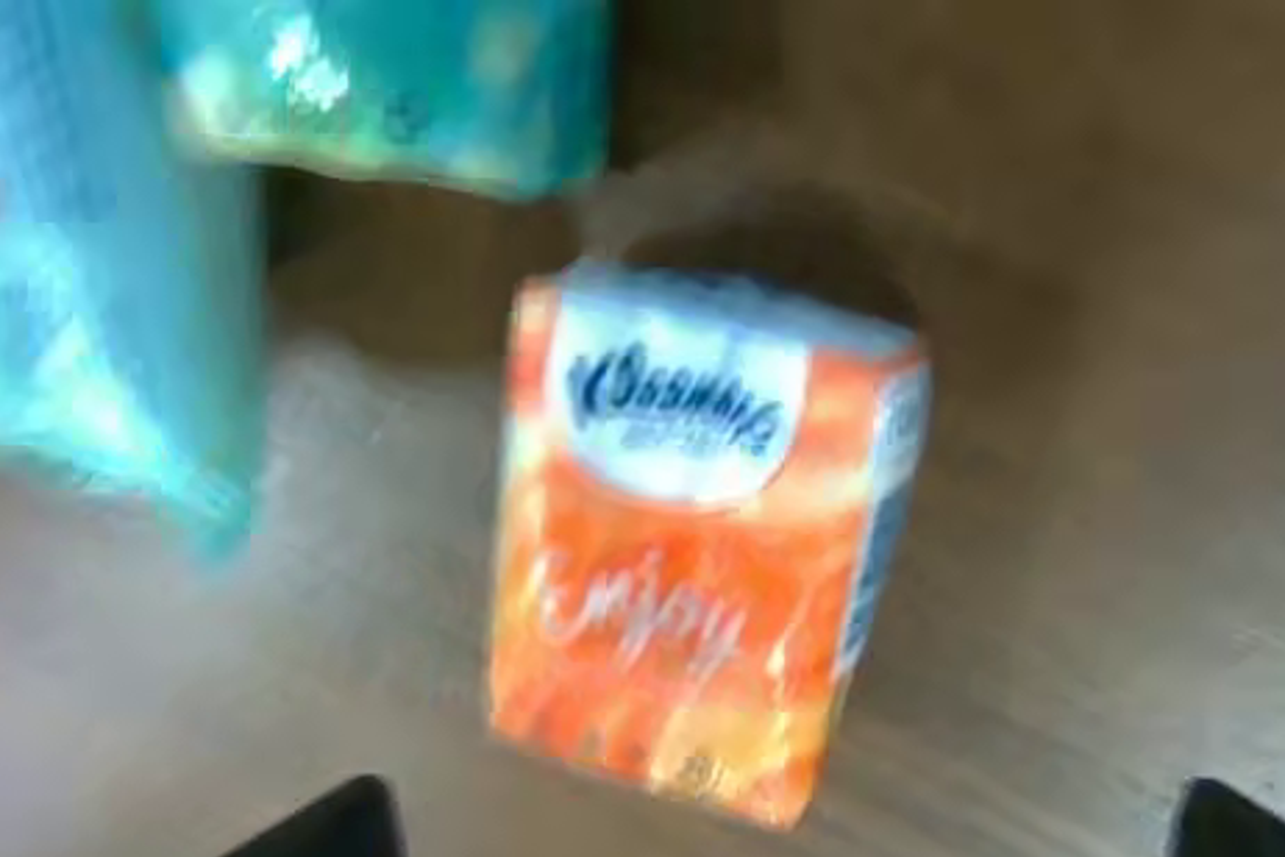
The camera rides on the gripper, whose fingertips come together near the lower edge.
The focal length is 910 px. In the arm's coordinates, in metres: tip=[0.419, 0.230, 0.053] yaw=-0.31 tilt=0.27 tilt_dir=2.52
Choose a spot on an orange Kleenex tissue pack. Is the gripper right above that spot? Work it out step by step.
Orange Kleenex tissue pack: at (702, 543)
Spot straight below the gripper: (837, 670)
Offset right in the image: about -0.018 m
Offset up in the image: about 0.017 m
Image right, in the arm's axes = (cos(yaw), sin(yaw)) = (cos(-0.31), sin(-0.31)) = (0.952, -0.305)
Image up, in the arm's axes = (-sin(yaw), cos(yaw)) = (0.305, 0.952)
Move = offset right * image right + offset up * image up = -0.018 * (0.952, -0.305) + 0.017 * (0.305, 0.952) = (-0.012, 0.022) m
New position = tip + move = (0.419, 0.230) + (-0.012, 0.022) = (0.407, 0.252) m
Length of the move = sqrt((-0.012)^2 + 0.022^2) = 0.025 m
Lined up (within 0.02 m)? 0.025 >= 0.02, so no
